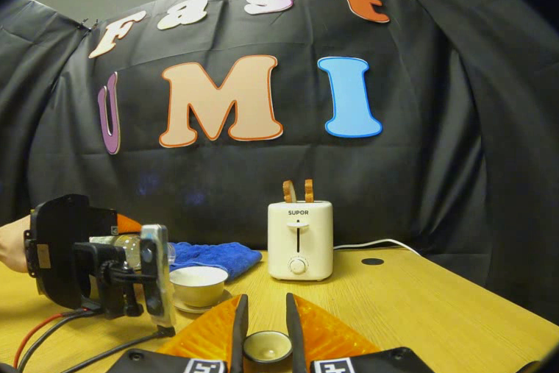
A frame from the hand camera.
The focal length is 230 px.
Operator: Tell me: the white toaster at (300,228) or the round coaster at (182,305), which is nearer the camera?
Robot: The round coaster
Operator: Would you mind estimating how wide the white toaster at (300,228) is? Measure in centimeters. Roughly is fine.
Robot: Around 13 centimeters
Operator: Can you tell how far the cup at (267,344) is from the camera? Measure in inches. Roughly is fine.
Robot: Around 4 inches
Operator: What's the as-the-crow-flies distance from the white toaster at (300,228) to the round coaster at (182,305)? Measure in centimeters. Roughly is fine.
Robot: Around 25 centimeters
